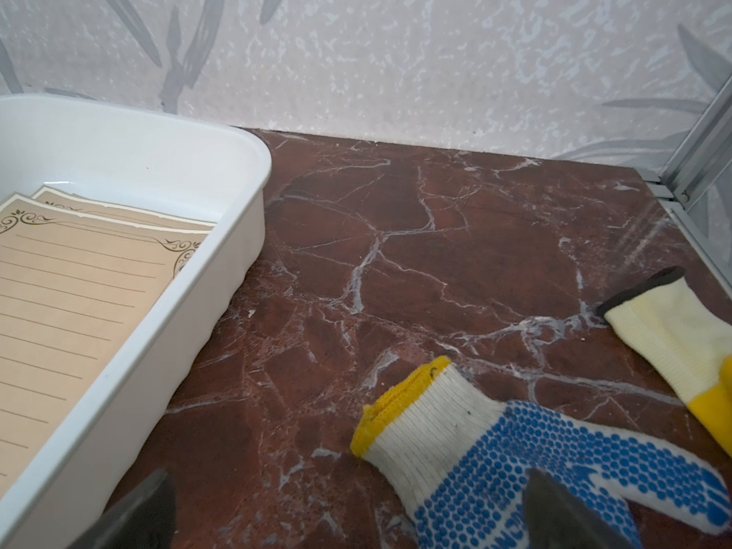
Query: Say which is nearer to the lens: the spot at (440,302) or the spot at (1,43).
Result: spot at (440,302)
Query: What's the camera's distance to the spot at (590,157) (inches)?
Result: 16.9
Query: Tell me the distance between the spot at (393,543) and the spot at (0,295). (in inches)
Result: 10.9
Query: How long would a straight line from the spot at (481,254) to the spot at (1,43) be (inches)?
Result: 23.1
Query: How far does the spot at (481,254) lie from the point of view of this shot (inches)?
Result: 11.2
